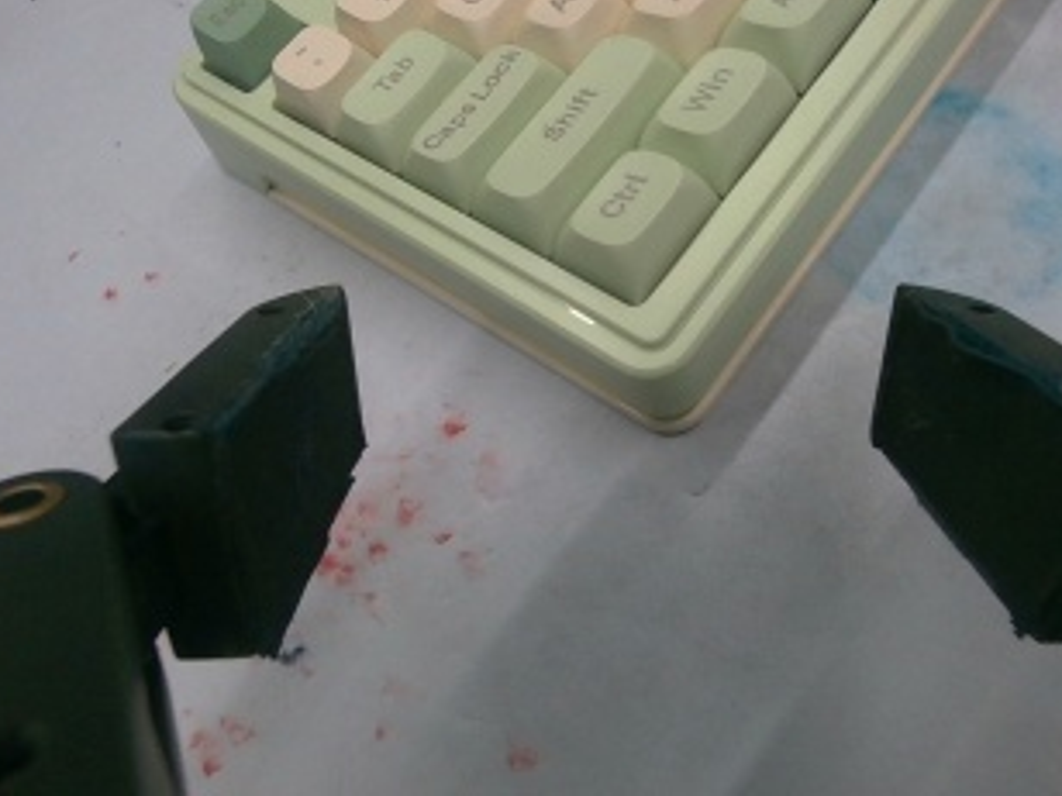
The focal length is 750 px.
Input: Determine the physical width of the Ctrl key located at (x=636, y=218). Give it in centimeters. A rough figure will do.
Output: 2 centimeters.
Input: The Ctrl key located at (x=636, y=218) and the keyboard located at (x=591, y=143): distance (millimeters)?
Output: 18 millimeters.
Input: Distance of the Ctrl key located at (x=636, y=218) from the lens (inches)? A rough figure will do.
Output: 4 inches.
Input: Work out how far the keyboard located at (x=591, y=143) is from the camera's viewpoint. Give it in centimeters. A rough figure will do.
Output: 12 centimeters.
